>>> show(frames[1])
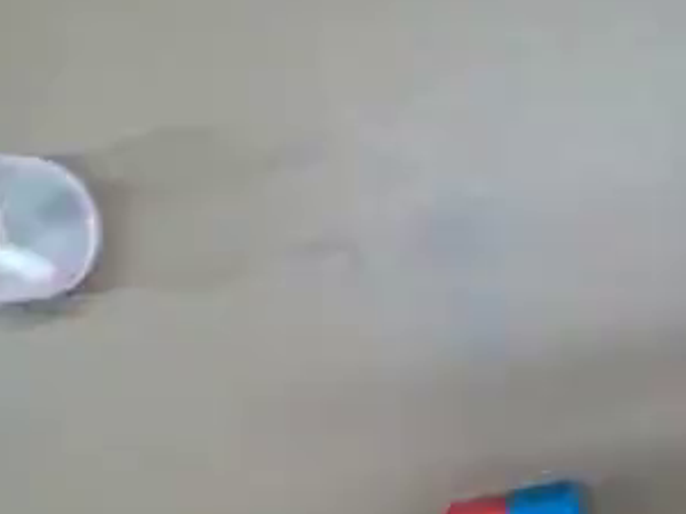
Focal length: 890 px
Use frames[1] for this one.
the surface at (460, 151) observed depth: 48 cm
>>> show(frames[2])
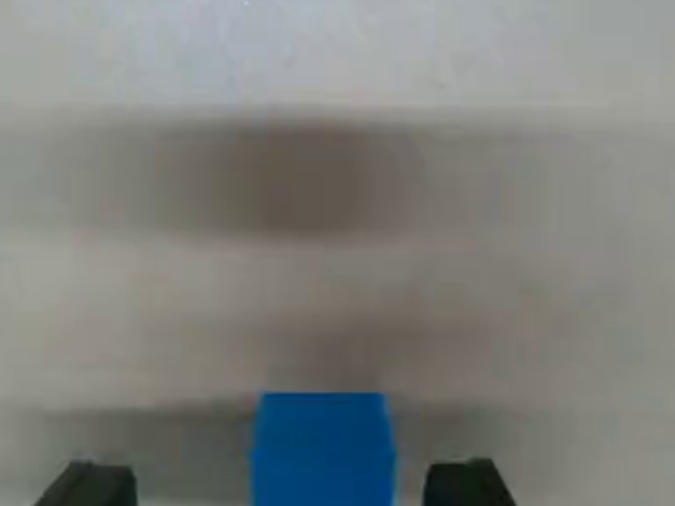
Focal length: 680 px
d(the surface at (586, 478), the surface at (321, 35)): 15 cm
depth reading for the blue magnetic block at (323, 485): 16 cm
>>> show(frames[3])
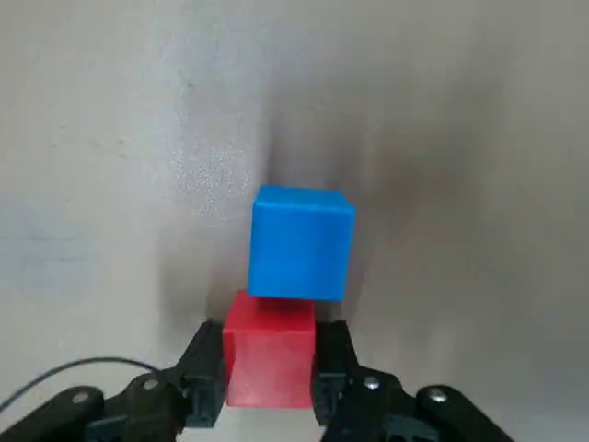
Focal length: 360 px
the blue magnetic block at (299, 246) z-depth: 13 cm
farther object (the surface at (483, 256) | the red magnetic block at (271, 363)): The surface at (483, 256)
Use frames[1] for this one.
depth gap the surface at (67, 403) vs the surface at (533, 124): 8 cm
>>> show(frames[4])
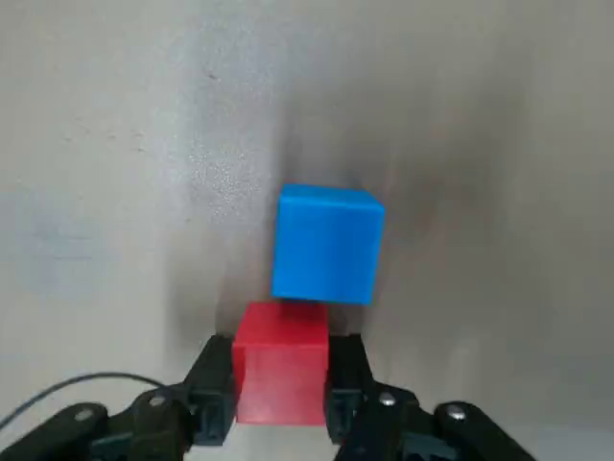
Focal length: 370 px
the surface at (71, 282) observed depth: 16 cm
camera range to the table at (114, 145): 15 cm
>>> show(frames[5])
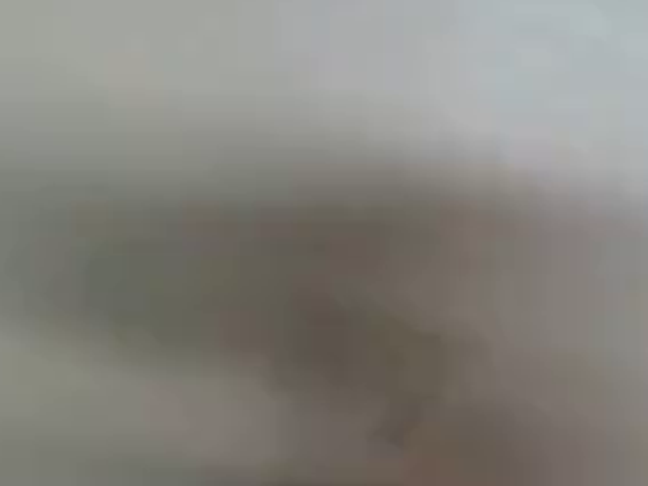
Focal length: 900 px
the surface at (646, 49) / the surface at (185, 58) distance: 8 cm
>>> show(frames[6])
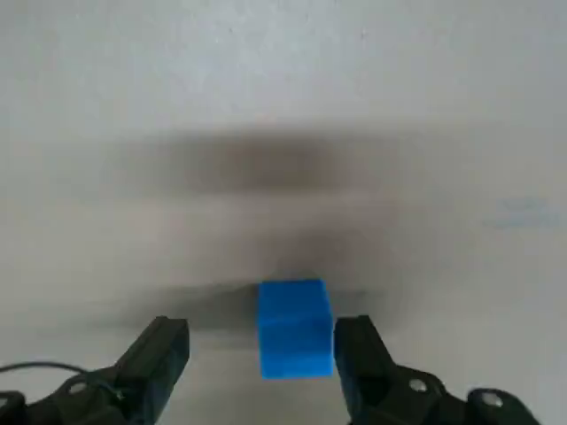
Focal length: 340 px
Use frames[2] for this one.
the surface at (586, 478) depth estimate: 21 cm
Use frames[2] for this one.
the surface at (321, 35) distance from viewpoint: 17 cm
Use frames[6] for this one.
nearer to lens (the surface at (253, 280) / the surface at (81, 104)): The surface at (81, 104)
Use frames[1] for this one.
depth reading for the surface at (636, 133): 45 cm
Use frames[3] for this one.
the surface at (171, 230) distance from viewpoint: 16 cm
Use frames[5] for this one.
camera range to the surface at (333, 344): 16 cm
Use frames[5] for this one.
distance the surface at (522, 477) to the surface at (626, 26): 8 cm
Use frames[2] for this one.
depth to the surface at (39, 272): 18 cm
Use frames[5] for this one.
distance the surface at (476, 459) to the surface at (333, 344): 3 cm
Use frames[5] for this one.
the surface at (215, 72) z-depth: 16 cm
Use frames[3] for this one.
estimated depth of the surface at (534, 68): 14 cm
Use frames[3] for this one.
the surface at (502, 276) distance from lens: 17 cm
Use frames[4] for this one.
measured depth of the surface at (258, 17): 14 cm
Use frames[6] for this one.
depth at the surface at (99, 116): 16 cm
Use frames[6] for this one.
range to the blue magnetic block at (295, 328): 16 cm
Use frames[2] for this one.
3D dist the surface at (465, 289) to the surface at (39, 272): 12 cm
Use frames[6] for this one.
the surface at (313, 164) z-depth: 17 cm
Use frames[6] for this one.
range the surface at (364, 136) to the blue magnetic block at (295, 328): 10 cm
